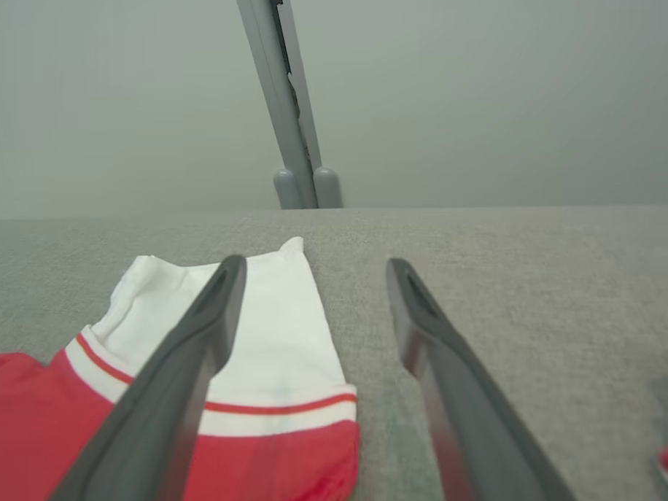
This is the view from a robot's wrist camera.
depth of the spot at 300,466 13.8 cm
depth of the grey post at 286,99 51.0 cm
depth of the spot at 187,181 64.8 cm
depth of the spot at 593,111 42.4 cm
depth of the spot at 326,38 43.7 cm
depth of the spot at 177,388 6.6 cm
